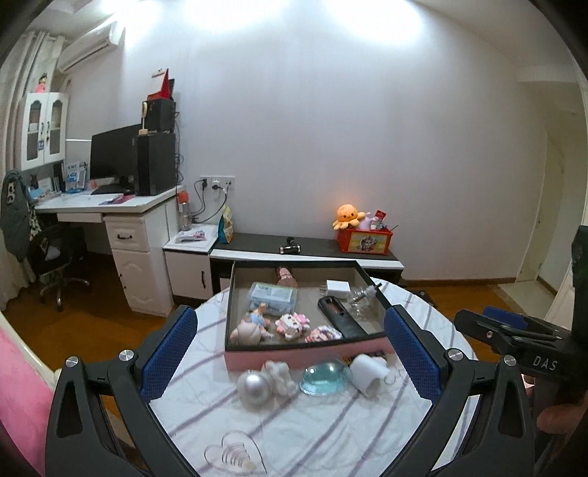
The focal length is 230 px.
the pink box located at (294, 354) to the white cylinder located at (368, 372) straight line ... 10.4 centimeters
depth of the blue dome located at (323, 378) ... 27.6 centimeters
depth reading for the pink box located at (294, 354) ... 28.1 centimeters
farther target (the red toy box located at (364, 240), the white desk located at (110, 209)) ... the red toy box
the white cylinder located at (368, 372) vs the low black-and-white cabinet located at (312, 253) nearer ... the white cylinder
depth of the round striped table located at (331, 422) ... 21.3 centimeters
